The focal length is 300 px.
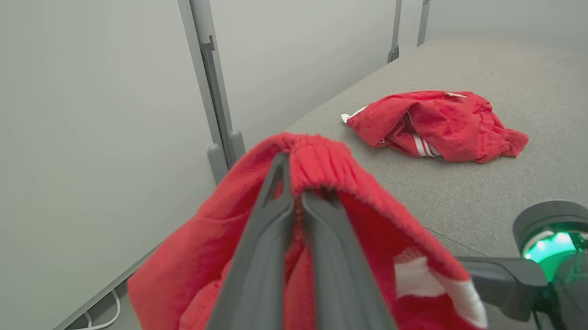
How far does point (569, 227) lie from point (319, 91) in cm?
101.5

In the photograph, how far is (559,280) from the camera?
13.3cm

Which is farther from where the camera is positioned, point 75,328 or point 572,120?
point 75,328

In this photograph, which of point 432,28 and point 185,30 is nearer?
point 185,30

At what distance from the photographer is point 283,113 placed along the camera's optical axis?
984 millimetres

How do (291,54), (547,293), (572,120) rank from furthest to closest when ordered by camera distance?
1. (291,54)
2. (572,120)
3. (547,293)

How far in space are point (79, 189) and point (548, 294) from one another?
664 mm

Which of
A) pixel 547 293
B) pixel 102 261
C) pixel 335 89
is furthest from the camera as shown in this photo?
pixel 335 89

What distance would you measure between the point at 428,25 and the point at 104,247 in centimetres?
152.6

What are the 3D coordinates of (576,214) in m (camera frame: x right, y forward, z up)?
(0.150, 0.152, -0.027)

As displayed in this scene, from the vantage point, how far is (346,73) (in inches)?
48.44

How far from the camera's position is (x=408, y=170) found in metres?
0.453

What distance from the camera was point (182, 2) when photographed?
597 mm

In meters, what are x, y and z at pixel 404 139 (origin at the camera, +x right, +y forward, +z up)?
(0.171, 0.458, 0.040)

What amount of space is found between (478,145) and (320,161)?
0.436 m

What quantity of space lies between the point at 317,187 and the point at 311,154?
1.1cm

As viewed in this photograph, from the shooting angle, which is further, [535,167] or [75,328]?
[75,328]

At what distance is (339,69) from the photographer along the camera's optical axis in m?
1.175

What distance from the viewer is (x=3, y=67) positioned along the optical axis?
16.38 inches

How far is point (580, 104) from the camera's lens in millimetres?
570

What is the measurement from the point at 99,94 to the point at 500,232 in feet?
2.148

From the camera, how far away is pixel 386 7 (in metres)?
1.306

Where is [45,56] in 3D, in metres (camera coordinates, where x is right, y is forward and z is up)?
(-0.383, 0.452, 0.167)
